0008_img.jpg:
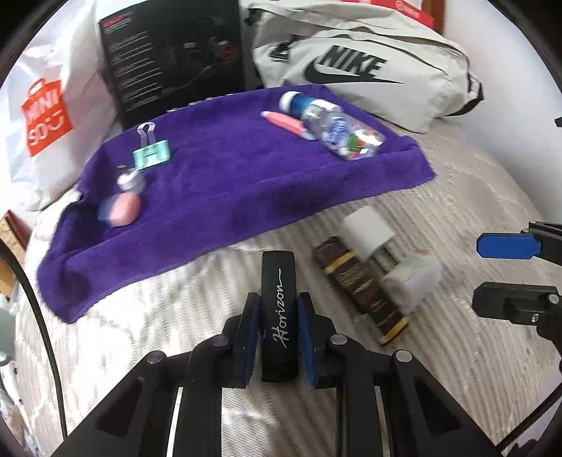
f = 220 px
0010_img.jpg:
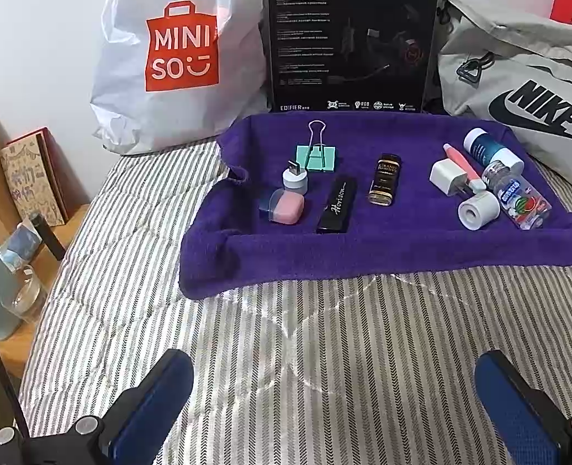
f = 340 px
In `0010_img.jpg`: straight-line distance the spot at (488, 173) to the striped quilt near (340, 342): 9.1 inches
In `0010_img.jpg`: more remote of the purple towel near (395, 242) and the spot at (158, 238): The spot at (158, 238)
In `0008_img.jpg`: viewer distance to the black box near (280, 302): 4.6 inches
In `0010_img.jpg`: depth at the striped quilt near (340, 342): 9.0 inches
